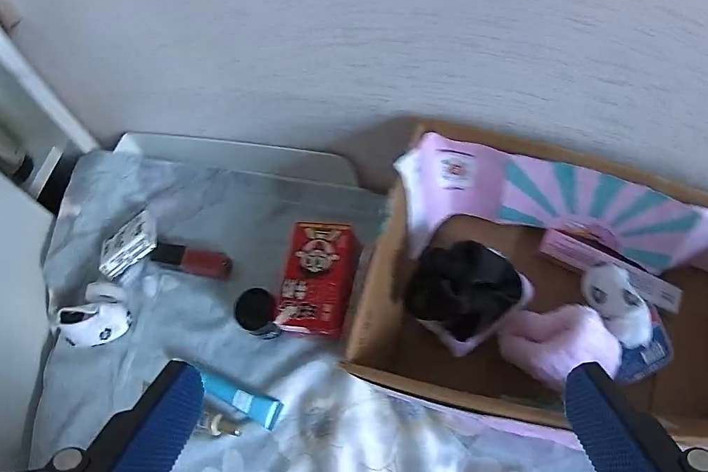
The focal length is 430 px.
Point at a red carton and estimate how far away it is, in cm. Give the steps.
Position in the image: (317, 283)
Edge pixels: (306, 333), (329, 224)
Size in the image = √((329 − 306)² + (333 − 224)²) = 111 px
Physical size ≈ 8.6 cm
Distance = focal length × physical size / size in the image = 430 × 8.6 / 111 = 33.3 cm
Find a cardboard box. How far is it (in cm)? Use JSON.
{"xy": [390, 349], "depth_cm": 29.4}
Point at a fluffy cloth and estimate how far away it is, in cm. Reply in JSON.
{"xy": [566, 337], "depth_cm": 23.2}
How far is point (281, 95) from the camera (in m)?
0.296
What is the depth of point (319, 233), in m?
0.332
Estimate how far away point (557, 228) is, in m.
0.314
